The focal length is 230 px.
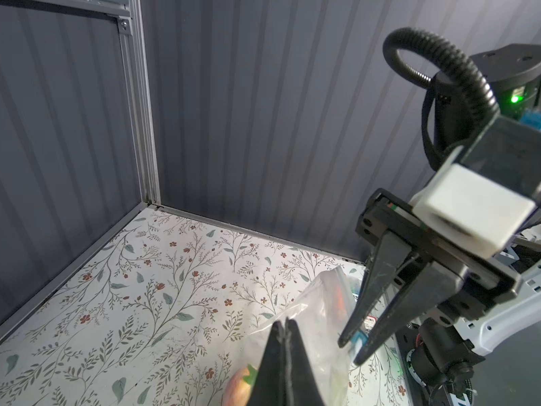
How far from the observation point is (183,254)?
0.584 meters

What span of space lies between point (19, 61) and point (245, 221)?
545mm

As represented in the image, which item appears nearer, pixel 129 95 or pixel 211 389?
pixel 211 389

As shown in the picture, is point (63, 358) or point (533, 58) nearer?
point (533, 58)

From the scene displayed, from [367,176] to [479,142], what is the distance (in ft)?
1.747

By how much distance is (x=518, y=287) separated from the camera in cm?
12.9

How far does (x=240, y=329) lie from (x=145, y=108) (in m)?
0.548

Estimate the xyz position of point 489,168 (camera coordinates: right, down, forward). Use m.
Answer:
(0.085, -0.013, 0.084)

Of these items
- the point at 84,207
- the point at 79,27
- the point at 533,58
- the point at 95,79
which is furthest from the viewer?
the point at 84,207

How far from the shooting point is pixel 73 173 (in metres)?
0.487

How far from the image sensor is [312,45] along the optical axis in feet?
1.538

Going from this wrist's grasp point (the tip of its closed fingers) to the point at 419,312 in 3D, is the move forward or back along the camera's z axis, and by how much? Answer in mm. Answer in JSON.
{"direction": "forward", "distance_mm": 44}

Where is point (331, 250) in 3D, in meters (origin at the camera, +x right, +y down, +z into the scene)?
(0.205, 0.145, 0.740)

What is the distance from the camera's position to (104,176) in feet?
1.872

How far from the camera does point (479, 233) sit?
0.084 metres

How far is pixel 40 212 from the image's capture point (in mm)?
442

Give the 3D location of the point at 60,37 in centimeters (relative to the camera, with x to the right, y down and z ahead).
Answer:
(-35.0, -25.9, 40.1)

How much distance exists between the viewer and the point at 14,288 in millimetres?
434

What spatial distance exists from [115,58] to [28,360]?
0.544 meters

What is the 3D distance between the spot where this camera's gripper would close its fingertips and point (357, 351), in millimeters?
104

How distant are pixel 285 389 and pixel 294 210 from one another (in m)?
0.630

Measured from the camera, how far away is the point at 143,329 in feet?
1.438

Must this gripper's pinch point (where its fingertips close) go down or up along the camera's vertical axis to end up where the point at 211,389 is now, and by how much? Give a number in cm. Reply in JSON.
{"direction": "down", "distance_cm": 23.9}

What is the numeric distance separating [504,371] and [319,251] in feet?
1.598

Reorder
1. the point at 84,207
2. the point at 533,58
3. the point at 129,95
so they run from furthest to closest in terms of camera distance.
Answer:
the point at 129,95 → the point at 84,207 → the point at 533,58

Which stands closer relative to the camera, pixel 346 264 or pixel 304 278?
pixel 304 278

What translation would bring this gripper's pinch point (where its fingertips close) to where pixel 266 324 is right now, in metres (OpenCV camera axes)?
(-0.012, 0.183, 0.377)
